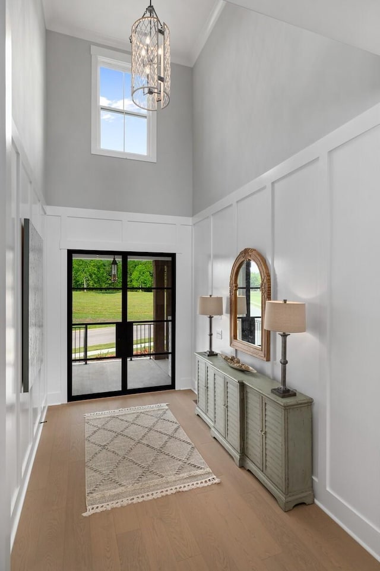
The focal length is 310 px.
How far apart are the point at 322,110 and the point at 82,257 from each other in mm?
3467

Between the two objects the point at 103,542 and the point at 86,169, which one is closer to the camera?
the point at 103,542

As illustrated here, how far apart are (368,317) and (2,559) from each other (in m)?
2.04

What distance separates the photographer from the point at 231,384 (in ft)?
9.77

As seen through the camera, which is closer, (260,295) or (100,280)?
(260,295)

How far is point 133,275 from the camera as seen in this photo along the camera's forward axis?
186 inches

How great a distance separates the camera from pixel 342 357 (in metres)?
2.14

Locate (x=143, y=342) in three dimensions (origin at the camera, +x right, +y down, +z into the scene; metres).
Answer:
(-0.70, 0.87, 4.78)

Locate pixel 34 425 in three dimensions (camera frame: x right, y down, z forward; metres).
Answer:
(-1.53, 1.38, 3.07)

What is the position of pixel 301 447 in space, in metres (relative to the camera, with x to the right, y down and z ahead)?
(0.83, 1.20, 2.32)

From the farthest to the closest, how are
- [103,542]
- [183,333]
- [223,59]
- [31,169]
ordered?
[183,333] > [223,59] > [31,169] > [103,542]

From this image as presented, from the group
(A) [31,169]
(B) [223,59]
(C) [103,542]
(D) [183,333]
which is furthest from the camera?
(D) [183,333]

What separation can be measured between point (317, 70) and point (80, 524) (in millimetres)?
3719

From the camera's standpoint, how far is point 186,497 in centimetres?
241

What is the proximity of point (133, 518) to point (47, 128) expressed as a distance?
15.2 feet

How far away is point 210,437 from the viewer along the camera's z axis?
332 cm

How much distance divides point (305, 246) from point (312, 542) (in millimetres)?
2003

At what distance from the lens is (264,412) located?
2.51 metres

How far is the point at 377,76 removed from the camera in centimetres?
188

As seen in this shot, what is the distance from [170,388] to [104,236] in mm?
2545

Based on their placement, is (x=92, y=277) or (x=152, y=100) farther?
(x=92, y=277)

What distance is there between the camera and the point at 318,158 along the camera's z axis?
235cm

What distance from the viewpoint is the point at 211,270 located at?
4.26 m
